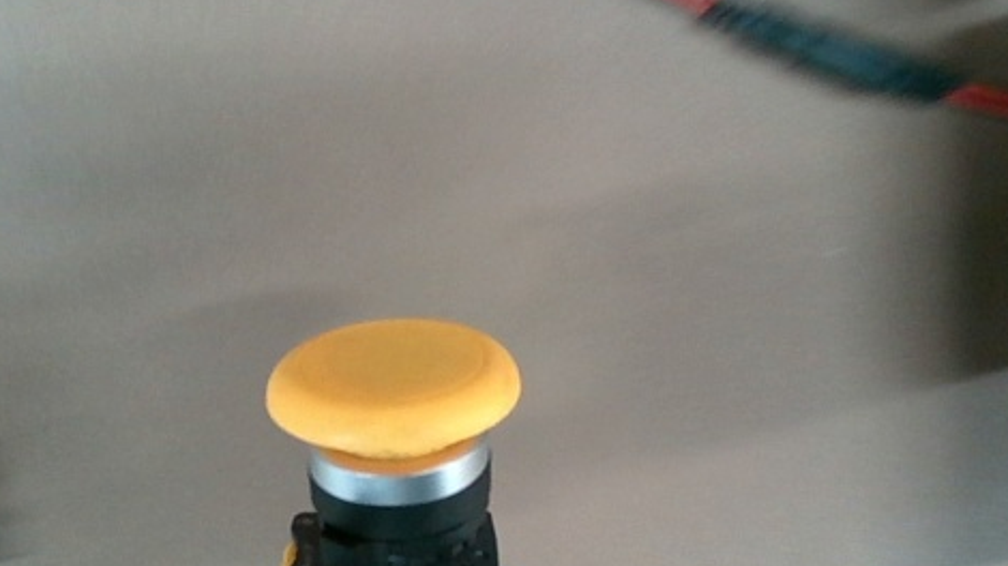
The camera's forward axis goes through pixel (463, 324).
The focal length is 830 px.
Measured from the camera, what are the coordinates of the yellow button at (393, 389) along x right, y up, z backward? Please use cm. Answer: (-1.0, -0.9, -12.2)
